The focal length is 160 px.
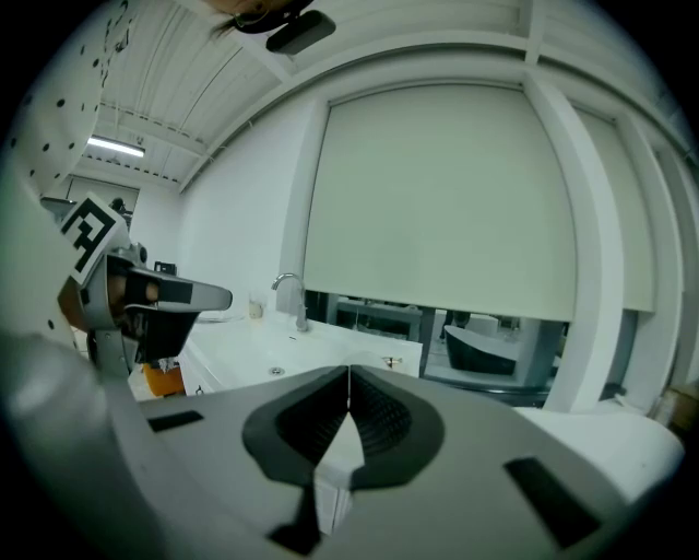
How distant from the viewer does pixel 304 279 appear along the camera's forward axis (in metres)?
1.04

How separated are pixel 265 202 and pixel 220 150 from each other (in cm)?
182.4

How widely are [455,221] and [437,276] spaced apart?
0.924 ft

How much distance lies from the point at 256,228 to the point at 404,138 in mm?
1105

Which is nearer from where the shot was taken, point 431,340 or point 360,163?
point 431,340

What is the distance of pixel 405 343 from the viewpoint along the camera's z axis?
585mm

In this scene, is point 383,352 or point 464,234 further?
point 464,234

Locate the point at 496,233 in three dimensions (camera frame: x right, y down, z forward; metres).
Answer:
(0.676, -0.221, 0.604)

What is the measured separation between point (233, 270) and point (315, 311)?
2.289 feet

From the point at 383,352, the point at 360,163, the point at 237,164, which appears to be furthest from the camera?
the point at 237,164

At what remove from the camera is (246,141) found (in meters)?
1.21

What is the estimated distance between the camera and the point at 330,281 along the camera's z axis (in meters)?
0.95

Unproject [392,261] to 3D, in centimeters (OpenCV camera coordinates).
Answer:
(20.9, -9.6, 80.9)

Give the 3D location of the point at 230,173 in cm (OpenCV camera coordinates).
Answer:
(-119.3, -107.0, 124.7)

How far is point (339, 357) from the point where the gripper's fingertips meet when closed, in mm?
511

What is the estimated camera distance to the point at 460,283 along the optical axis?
0.67 meters

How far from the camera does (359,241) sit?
0.89 metres

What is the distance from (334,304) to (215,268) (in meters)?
1.13

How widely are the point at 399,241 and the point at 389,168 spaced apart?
1.457ft

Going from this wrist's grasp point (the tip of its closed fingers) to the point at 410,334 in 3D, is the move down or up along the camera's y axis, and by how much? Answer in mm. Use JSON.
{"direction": "down", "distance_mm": 393}

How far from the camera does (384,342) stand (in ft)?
1.99

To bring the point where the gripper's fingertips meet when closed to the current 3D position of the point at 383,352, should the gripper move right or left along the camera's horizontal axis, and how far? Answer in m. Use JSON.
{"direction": "right", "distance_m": 0.126}

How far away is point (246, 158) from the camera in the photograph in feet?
3.78

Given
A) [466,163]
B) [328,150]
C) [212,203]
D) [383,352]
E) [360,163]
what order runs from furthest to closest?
[212,203] > [328,150] > [360,163] > [466,163] > [383,352]

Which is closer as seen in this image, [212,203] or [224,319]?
[224,319]

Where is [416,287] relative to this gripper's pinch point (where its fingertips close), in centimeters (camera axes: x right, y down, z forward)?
(32.1, -2.4, 64.9)

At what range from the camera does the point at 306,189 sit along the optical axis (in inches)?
39.43
